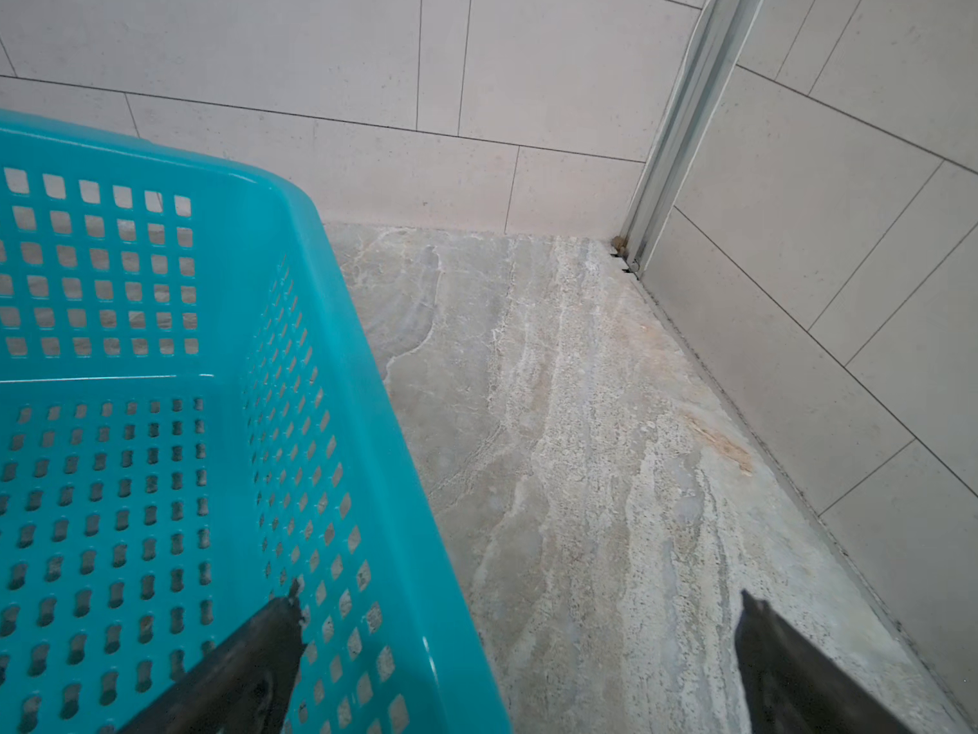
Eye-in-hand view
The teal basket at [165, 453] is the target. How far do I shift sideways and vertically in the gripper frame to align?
Shift 170 mm left and 39 mm down.
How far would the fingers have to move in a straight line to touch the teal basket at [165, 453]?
Looks like 202 mm.
